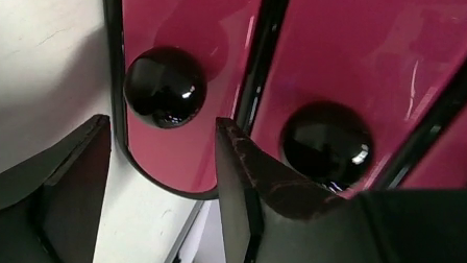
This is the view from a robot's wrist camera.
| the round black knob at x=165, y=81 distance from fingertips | 1.6 cm |
